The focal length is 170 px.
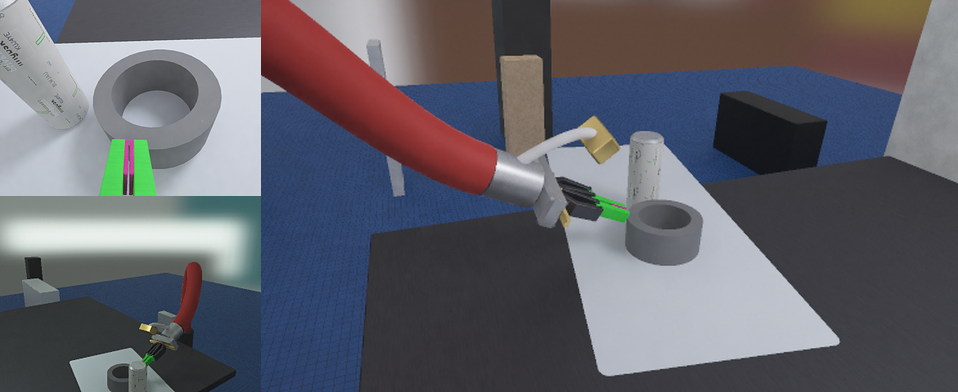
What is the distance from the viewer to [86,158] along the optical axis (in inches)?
6.83

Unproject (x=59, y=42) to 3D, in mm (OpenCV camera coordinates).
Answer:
(-133, -103, 321)

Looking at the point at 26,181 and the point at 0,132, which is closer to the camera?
the point at 26,181

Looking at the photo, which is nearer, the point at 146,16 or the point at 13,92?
the point at 13,92

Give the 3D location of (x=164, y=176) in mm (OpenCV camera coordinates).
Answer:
(30, 69, 152)

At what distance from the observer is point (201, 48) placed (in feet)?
0.805

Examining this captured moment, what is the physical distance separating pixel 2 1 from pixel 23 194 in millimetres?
162

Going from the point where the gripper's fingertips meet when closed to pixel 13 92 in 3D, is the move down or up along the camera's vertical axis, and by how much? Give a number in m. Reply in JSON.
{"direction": "up", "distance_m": 0.044}

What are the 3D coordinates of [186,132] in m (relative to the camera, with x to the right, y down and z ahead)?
(0.040, 0.025, 0.122)

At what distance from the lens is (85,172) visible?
16.5 centimetres

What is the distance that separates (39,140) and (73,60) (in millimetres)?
137

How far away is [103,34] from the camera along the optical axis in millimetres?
312

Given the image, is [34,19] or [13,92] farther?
[13,92]

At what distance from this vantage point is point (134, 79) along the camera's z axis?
18.9cm

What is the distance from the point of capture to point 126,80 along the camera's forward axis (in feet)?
0.599

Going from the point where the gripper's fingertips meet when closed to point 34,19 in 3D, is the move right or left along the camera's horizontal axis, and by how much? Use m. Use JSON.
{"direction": "left", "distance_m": 0.068}

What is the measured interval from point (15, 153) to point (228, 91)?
249mm

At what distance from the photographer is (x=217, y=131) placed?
0.551 ft

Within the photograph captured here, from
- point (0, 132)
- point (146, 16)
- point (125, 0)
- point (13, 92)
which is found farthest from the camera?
point (125, 0)

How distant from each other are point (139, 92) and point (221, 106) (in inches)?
3.63

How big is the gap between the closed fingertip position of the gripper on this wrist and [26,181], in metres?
0.124

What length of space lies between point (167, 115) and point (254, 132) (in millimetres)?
82

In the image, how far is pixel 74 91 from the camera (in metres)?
0.176

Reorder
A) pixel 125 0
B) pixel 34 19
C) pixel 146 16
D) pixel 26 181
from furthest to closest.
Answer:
pixel 125 0
pixel 146 16
pixel 26 181
pixel 34 19

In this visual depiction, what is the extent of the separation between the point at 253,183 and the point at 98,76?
0.205m

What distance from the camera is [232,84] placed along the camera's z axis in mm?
198

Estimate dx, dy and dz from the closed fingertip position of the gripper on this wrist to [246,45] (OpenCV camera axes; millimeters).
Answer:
(158, -106, 116)
